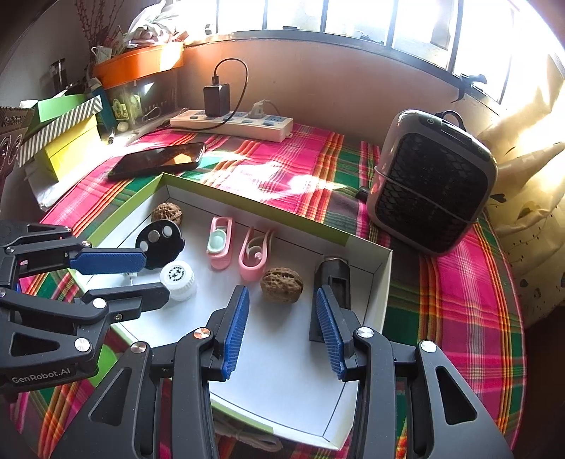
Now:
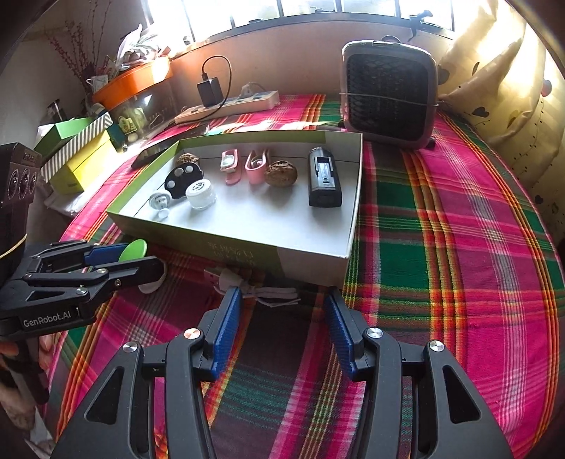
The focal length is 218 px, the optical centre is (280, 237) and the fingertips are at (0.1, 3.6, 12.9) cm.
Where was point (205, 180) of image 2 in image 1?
[185, 264]
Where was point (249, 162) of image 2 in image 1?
[245, 250]
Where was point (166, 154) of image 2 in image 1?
[145, 189]
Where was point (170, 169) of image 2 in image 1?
[146, 218]
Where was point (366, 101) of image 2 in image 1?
[404, 194]
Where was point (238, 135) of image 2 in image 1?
[237, 198]
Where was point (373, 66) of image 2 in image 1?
[428, 156]
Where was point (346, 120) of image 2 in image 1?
[371, 205]
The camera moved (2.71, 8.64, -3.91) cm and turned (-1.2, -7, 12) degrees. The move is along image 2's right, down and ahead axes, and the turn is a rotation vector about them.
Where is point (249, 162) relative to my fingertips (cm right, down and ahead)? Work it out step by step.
Same point in image 1: (245, 250)
Lens distortion: small
Corrected for the turn = (245, 250) rotated by (1.2, 7, -12) degrees = (275, 249)
Parallax in y = 249 − 162 = 87 px
Pixels from centre = 249 − 237 = 12 px
Depth = (focal length × move down − pixels from centre × move ahead) / parallax = (218 × 8.64 − 12 × (-3.91)) / 87 = (1883.52 − (-46.92)) / 87 = 1930.44 / 87 = 22.2 cm
Right of the camera ≈ -3.3 cm
Down from the camera ≈ -8.0 cm
Offset = (right, down, depth) − fingertips = (-3.3, -8.0, 22.2) − (0.1, 3.6, 12.9) = (-3.4, -11.6, 9.3) cm
Between the fingers? no
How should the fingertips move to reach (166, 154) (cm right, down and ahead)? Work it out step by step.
Same point in image 1: (145, 189)
Lens distortion: too large to triangulate
Depth by eye ≈ 24.6 cm
Right of the camera ≈ -15.1 cm
Down from the camera ≈ -11.0 cm
Offset = (right, down, depth) − fingertips = (-15.1, -11.0, 24.6) − (0.1, 3.6, 12.9) = (-15.2, -14.6, 11.7) cm
Between the fingers? no
